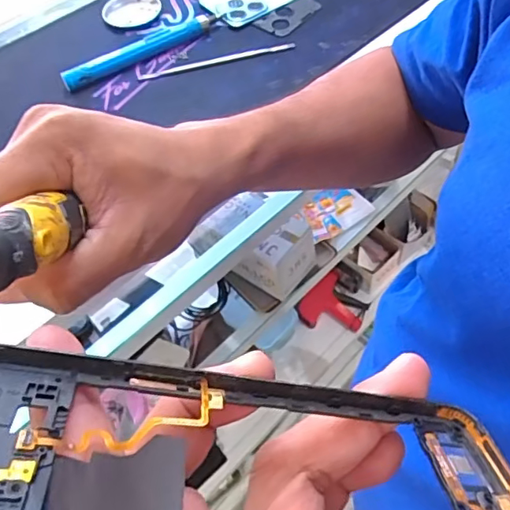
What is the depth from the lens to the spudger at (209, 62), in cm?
53.1
